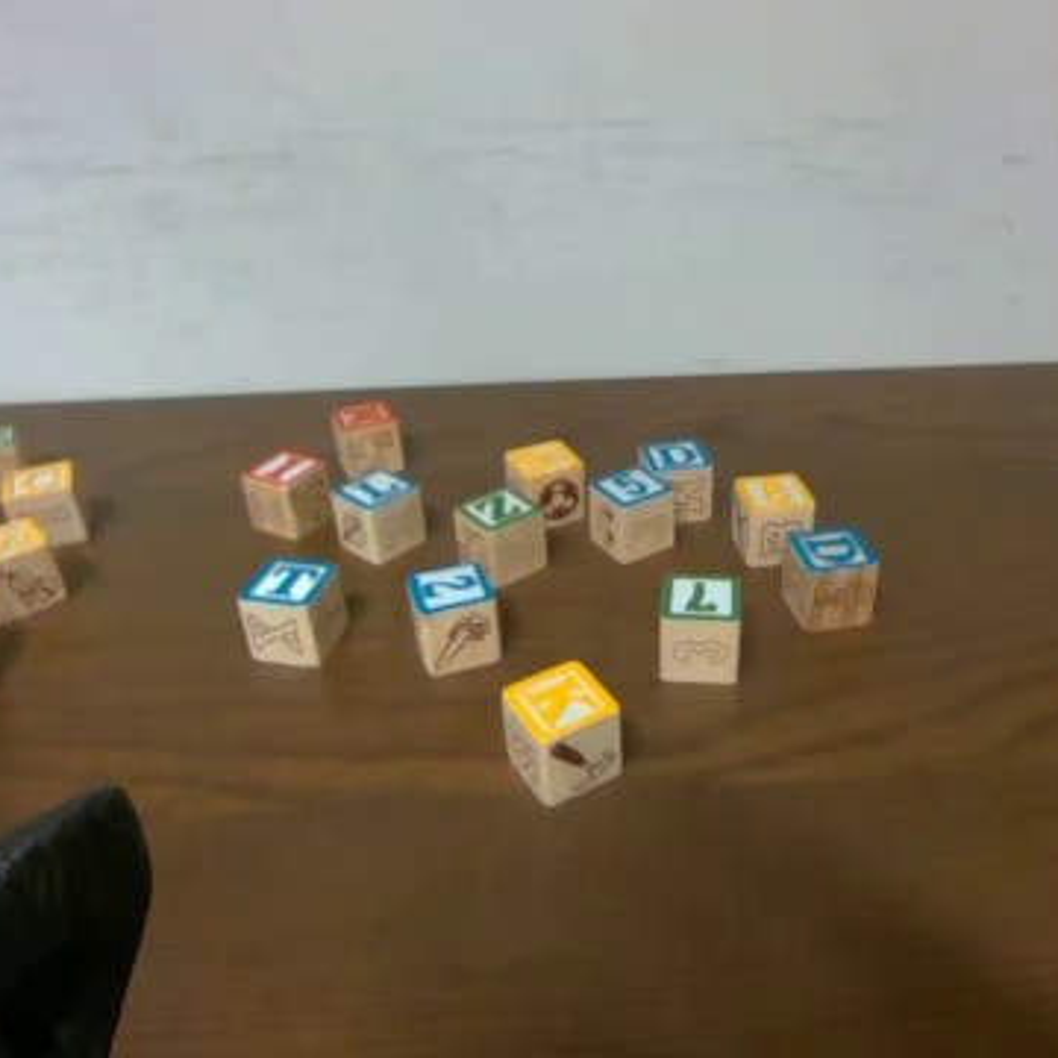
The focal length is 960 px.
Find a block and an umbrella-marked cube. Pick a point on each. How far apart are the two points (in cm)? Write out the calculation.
Block: at (556, 706), depth ≈ 30.8 cm
Umbrella-marked cube: at (700, 603), depth ≈ 35.8 cm
Offset across the image ≈ 5.9 cm
Depth offset = 35.8 - 30.8 = 5.0 cm
Straight-line distance = √(offset across the image² + depth offset²) = √(5.9² + 5.0²) = 7.7 cm
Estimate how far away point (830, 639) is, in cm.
38.7
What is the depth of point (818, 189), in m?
0.575
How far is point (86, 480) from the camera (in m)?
0.514
